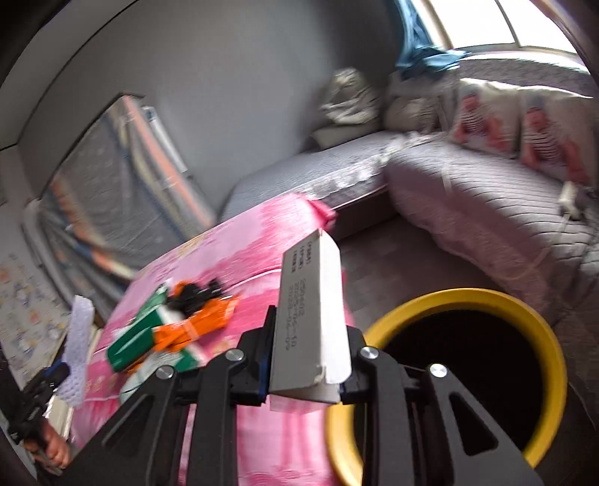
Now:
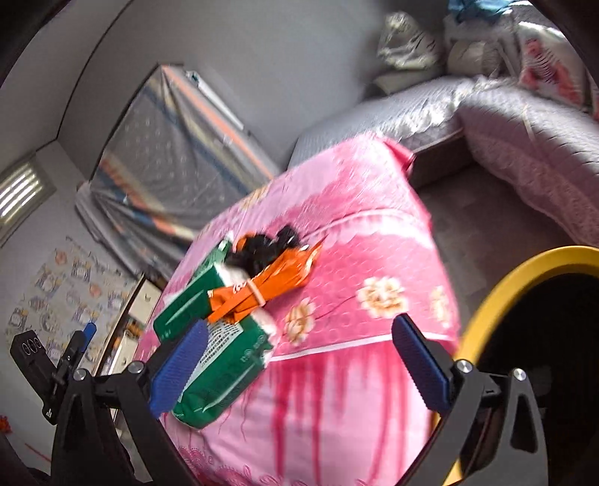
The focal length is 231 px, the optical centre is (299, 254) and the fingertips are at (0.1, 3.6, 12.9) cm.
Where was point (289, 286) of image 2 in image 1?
[215, 326]
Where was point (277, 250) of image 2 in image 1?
[207, 297]
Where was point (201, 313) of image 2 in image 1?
[146, 345]
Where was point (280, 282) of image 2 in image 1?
[208, 322]
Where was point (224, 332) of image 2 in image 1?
[165, 359]
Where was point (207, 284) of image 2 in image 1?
[151, 322]
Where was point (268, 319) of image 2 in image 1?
[200, 350]
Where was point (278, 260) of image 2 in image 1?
[207, 306]
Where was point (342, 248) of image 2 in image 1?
[257, 298]
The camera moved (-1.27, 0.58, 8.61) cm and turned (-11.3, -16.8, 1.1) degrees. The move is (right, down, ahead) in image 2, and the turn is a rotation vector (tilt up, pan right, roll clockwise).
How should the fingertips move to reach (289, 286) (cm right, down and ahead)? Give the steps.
Match in image 1: (215, 326)
Lens distortion: too large to triangulate
Estimated depth ≈ 24.7 cm
Right of the camera = (x − centre x) × depth ÷ focal length = (289 − 299) × 24.7 ÷ 231 = -1.1 cm
Down from the camera = (y − centre y) × depth ÷ focal length = (286 − 254) × 24.7 ÷ 231 = 3.4 cm
Offset = (right, down, depth) − fingertips = (-1.1, 3.4, 24.7) − (0.1, 3.6, 12.9) = (-1.2, -0.2, 11.8) cm
If I closed now, would that point be between the fingertips? no
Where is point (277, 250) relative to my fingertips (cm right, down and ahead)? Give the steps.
Match in image 1: (207, 297)
Lens distortion: small
Corrected for the turn = (207, 297) rotated by (11.3, 16.8, -1.1) degrees = (281, 250)
Shift in x = 281 − 277 = 4 px, too small to triangulate
Estimated depth ≈ 31.9 cm
Right of the camera = (x − centre x) × depth ÷ focal length = (277 − 299) × 31.9 ÷ 231 = -3.0 cm
Down from the camera = (y − centre y) × depth ÷ focal length = (250 − 254) × 31.9 ÷ 231 = -0.6 cm
Offset = (right, down, depth) − fingertips = (-3.0, -0.6, 31.9) − (0.1, 3.6, 12.9) = (-3.1, -4.2, 19.0) cm
If I closed now, would that point be between the fingertips? no
